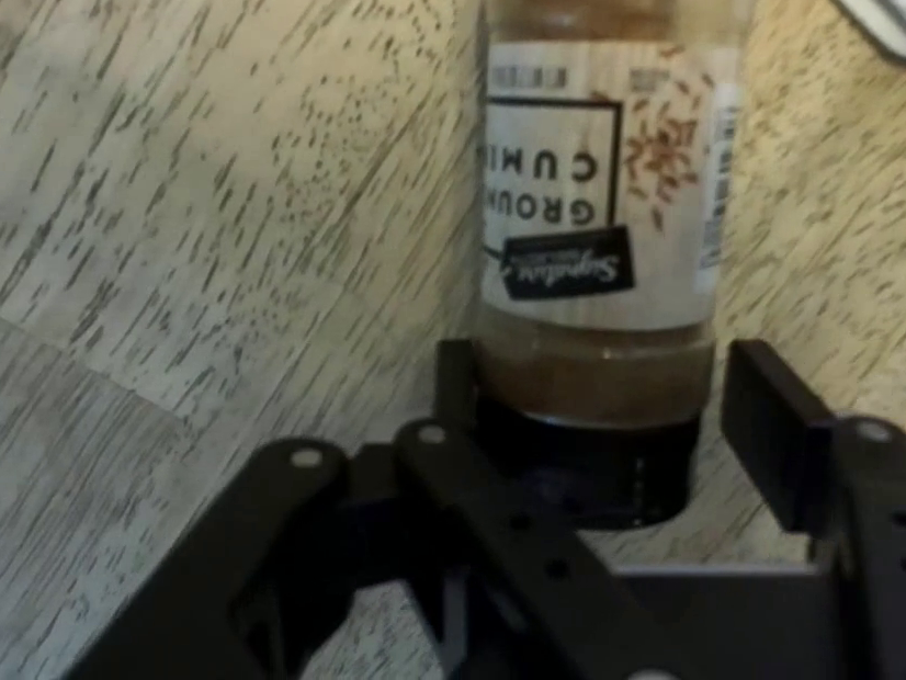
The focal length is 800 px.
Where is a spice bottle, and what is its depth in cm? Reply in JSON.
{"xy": [607, 177], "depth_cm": 13.2}
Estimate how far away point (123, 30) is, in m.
0.155
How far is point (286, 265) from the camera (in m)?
0.170
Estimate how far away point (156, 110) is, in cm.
15.9
